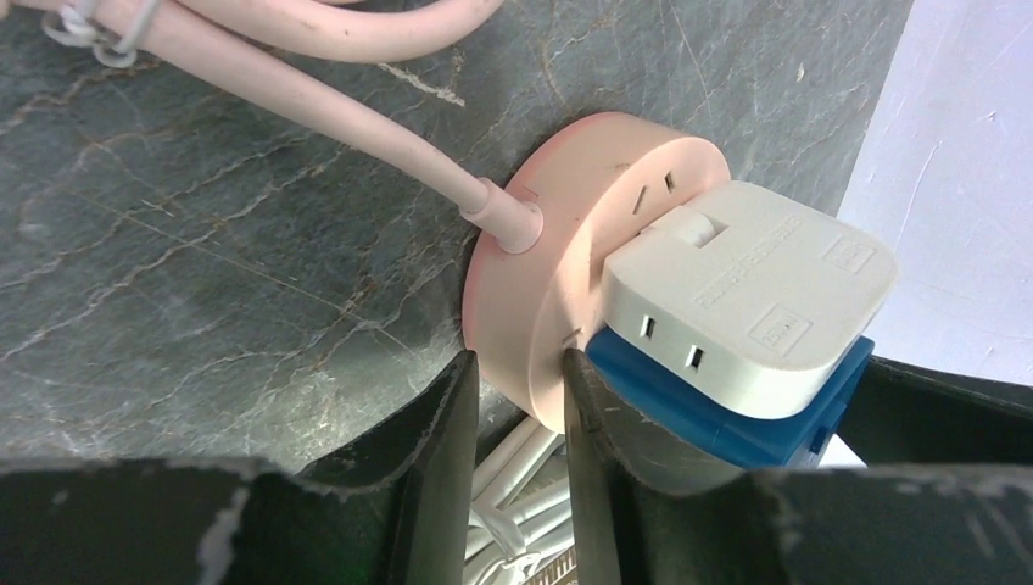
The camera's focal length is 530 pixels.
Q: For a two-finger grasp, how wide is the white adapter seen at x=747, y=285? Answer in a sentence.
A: It's about 2.2 inches across.
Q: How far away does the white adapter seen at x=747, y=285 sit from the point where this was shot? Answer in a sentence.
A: That's 5.0 inches.
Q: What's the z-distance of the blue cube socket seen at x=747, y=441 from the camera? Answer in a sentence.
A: I'd say 4.9 inches.
